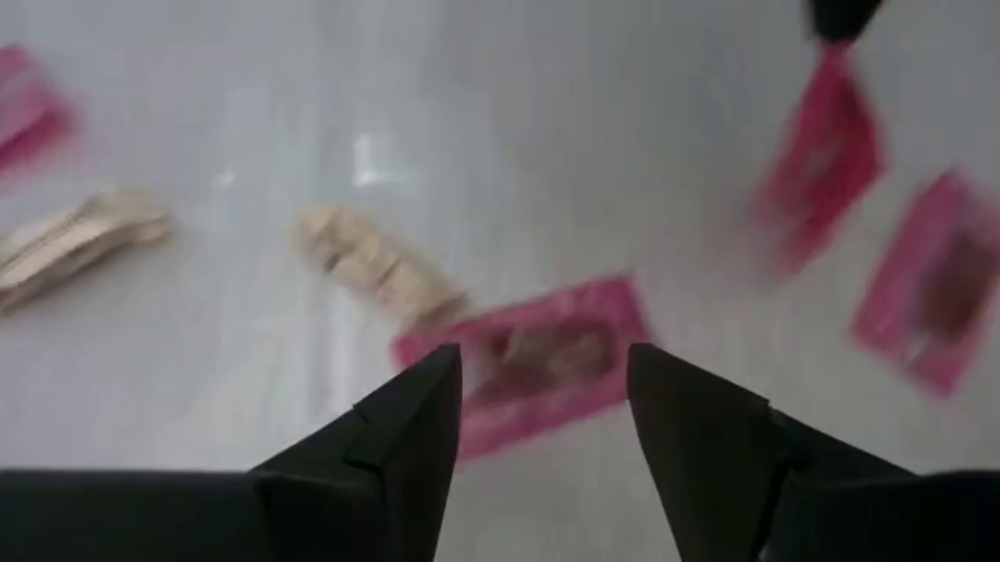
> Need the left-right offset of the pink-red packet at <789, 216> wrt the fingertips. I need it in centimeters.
Right by 13.4 cm
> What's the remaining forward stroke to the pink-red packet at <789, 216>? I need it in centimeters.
15.6 cm
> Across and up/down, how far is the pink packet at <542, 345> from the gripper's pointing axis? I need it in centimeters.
Right by 0.6 cm; down by 4.3 cm
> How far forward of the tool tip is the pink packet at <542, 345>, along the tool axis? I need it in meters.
0.099 m
